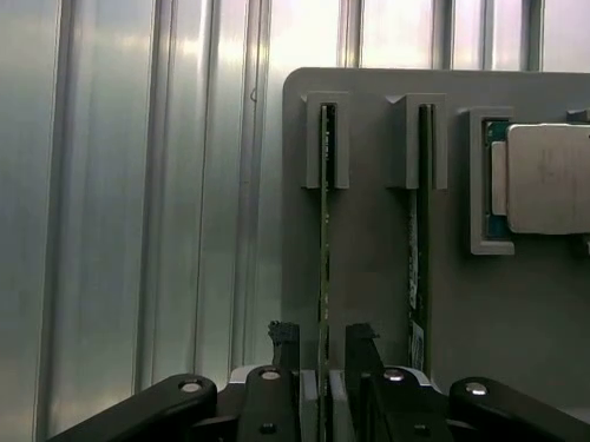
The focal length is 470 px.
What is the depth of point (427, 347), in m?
0.17
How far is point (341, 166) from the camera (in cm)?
16.8
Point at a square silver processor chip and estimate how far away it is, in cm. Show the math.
Location: (554, 171)
Edge pixels: (555, 124), (555, 233)
Size in the image = 233 - 124 = 109 px
True size ≈ 4.3 cm
Distance = focal length * true size / size in the image = 470 * 4.3 / 109 = 18.5 cm
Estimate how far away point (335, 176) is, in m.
0.17
